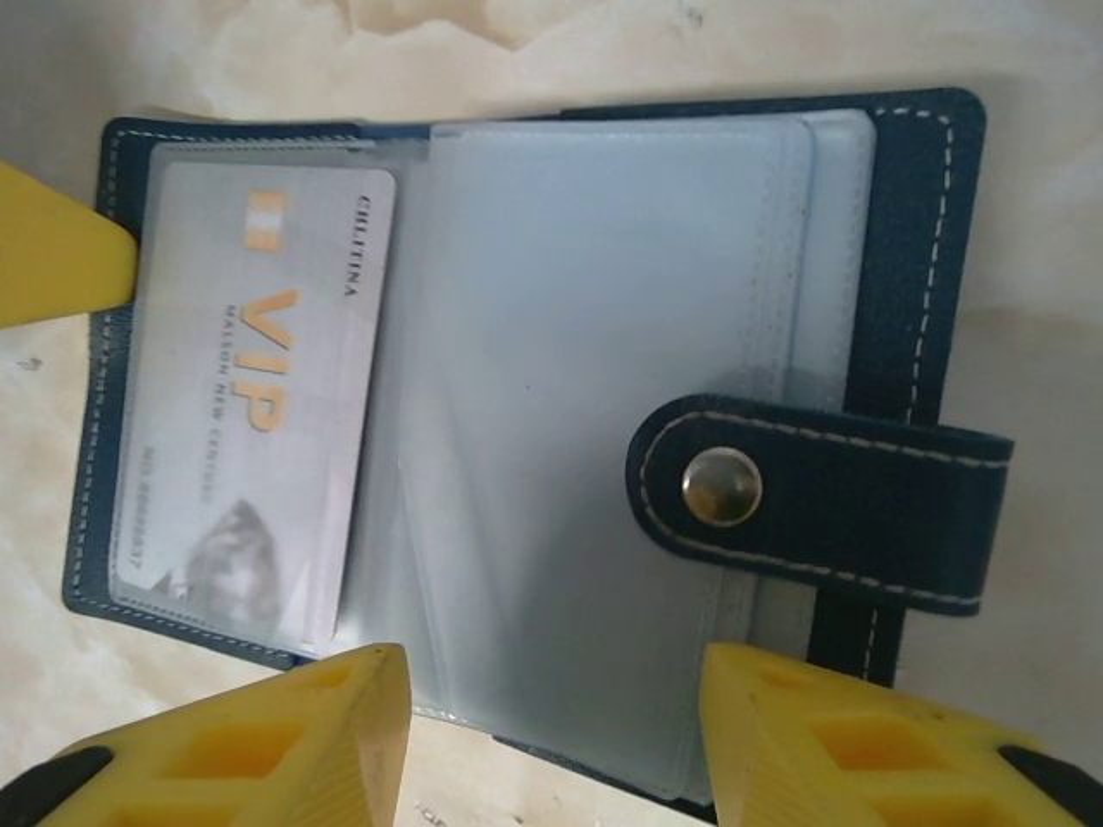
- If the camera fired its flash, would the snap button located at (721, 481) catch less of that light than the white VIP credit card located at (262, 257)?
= no
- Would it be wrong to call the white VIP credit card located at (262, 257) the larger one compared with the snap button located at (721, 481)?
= no
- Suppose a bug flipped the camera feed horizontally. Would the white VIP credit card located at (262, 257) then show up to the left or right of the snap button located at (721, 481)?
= right
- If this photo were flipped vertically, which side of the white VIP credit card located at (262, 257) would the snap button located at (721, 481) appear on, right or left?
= right
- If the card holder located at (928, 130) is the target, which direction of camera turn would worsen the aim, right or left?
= left
